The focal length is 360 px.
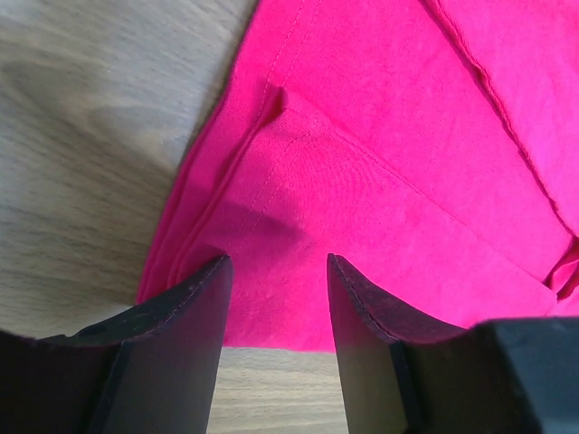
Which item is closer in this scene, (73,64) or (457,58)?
(73,64)

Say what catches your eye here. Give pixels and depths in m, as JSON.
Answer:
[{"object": "t-shirt", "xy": [380, 163], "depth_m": 0.177}]

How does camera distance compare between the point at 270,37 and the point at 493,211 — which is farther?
the point at 493,211

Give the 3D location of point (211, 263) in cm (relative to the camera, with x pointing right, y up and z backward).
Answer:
(-3.0, -1.5, -12.9)

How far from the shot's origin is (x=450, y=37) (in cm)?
17.0

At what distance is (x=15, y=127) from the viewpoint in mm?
99

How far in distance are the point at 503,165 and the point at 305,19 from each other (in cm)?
18.7

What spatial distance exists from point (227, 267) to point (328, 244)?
5.9 cm

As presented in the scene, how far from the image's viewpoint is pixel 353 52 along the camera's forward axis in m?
0.145

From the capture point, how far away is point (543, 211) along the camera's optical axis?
309 mm

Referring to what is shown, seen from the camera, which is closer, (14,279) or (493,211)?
(14,279)

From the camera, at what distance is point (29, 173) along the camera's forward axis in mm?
104

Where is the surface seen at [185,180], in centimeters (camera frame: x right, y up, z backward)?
(-3.9, 1.5, -12.9)

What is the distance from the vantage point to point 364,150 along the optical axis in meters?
0.168

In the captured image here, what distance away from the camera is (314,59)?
0.449 feet

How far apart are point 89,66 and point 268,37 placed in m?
0.059

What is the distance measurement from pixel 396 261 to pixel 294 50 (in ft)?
0.444

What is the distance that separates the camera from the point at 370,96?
15.9 cm
